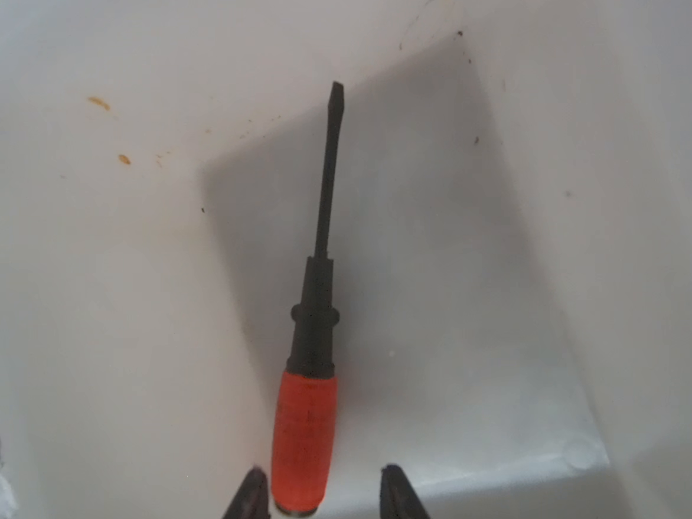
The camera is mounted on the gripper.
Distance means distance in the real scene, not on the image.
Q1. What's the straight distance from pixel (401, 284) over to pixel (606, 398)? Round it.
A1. Straight line: 0.06m.

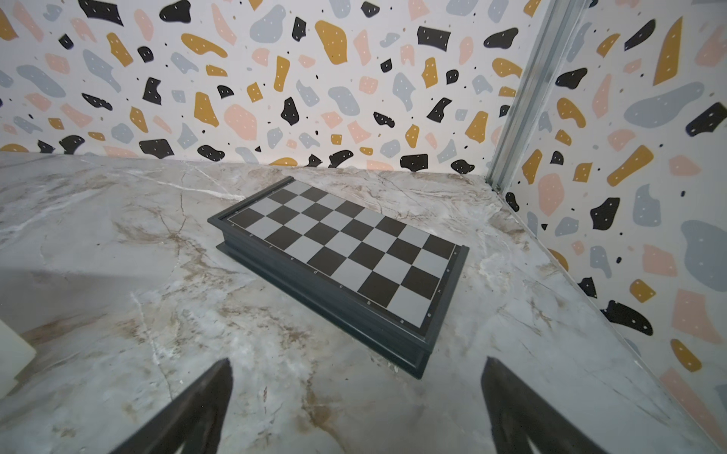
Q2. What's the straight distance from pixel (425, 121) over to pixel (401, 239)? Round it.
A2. Straight line: 0.29m.

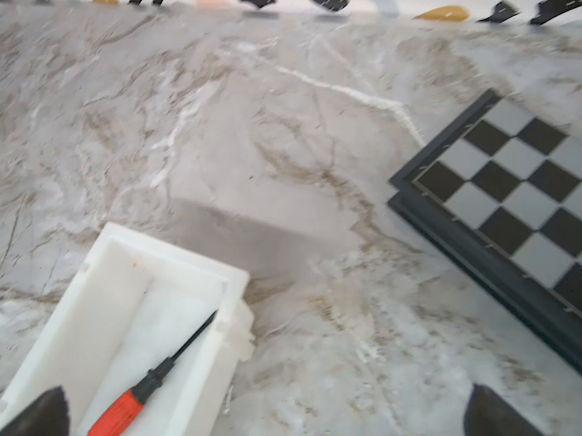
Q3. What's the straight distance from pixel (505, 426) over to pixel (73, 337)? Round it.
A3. Straight line: 0.28m.

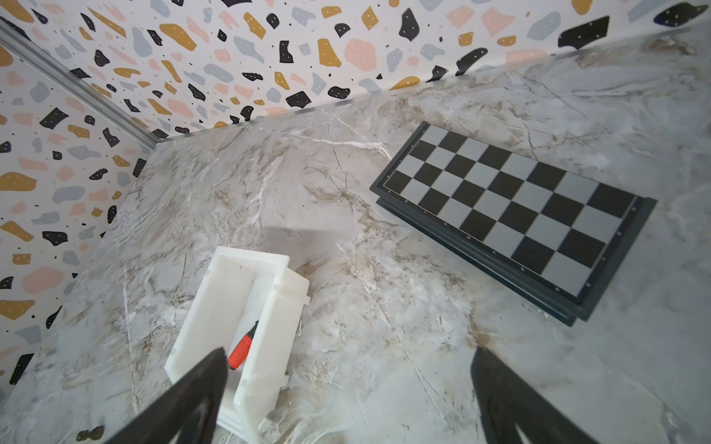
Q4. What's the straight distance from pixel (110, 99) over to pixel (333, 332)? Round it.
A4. Straight line: 0.82m.

